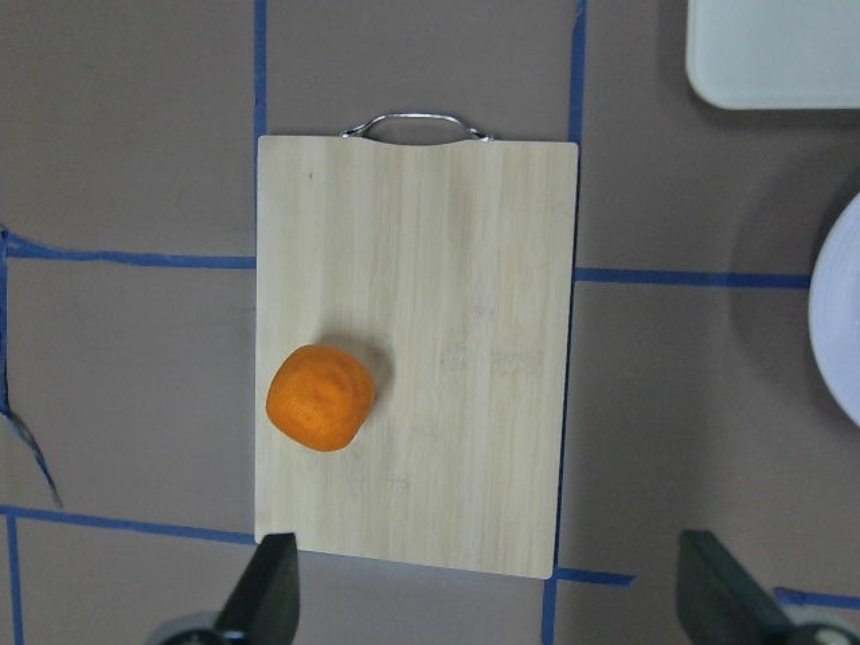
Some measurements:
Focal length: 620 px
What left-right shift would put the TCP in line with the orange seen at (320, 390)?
Something like 3.6 inches to the left.
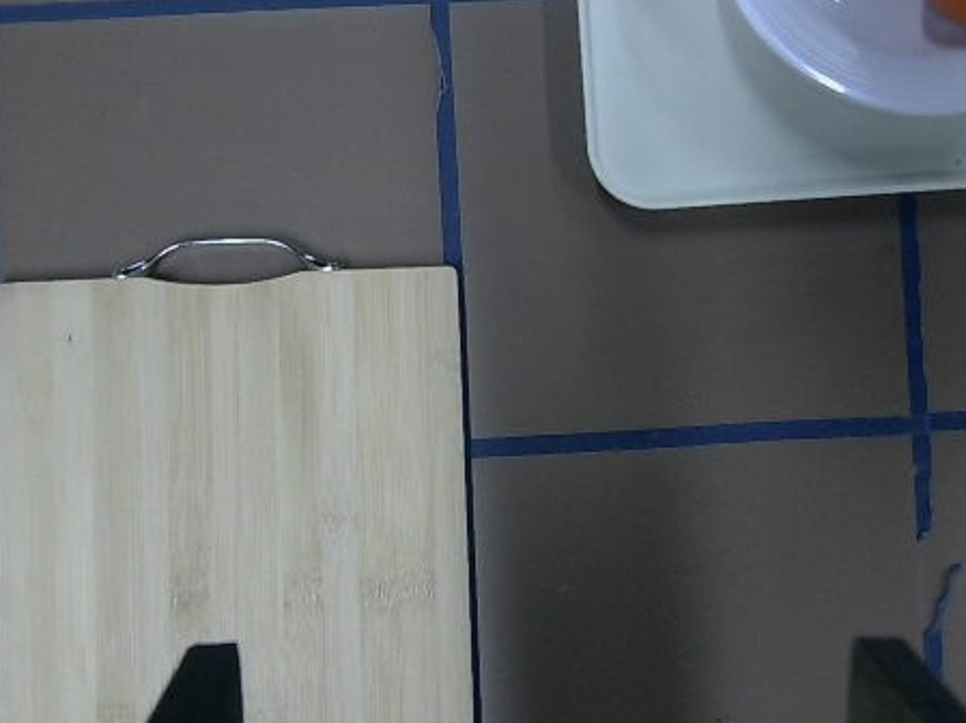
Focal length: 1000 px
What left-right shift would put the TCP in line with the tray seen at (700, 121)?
Something like 4.4 inches to the right.
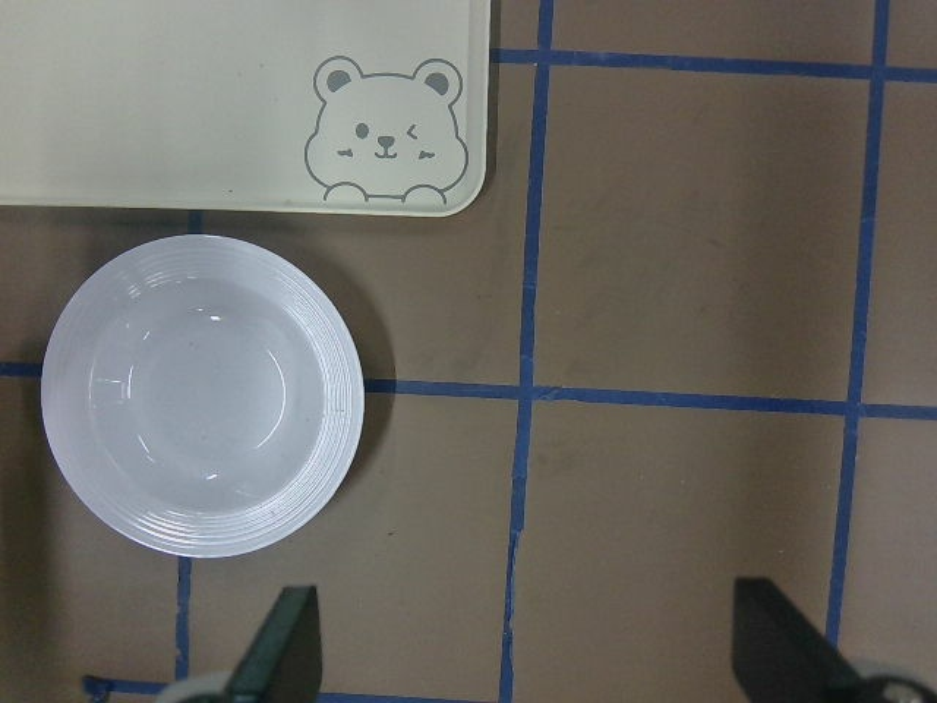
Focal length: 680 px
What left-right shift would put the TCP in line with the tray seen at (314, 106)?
Something like 4.9 inches to the left.
